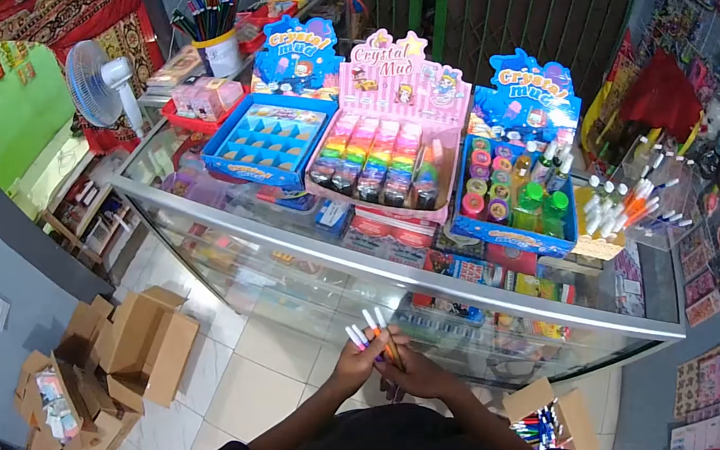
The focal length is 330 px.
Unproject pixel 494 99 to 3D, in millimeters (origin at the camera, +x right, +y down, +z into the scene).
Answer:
(279, -252, 592)

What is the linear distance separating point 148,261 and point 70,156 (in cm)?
81.6

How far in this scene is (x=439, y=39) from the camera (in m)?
2.11

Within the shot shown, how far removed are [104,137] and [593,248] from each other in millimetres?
2132

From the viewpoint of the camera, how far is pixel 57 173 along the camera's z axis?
1.22m

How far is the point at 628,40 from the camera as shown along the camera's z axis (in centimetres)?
136.6

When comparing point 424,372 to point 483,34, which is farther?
point 483,34

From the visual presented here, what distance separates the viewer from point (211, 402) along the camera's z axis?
4.345 ft

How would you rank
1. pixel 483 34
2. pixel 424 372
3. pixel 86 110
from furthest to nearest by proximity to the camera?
1. pixel 483 34
2. pixel 86 110
3. pixel 424 372

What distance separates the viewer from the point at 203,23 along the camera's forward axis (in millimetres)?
813

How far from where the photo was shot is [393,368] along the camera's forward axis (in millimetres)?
500

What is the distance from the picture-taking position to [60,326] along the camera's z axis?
113.3 cm

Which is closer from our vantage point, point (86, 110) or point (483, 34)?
point (86, 110)

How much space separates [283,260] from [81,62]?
1182 millimetres

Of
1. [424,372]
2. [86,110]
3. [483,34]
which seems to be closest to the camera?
[424,372]

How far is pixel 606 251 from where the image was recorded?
52.5cm

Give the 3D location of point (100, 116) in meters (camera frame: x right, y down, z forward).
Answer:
(-1.127, -0.454, 1.032)

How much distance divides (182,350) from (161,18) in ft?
5.93

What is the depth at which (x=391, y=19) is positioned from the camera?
2.12 m

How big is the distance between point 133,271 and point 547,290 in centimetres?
209.1

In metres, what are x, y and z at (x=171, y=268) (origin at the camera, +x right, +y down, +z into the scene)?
(-1.123, 0.277, 1.710)

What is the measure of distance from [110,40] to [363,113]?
4.944 ft
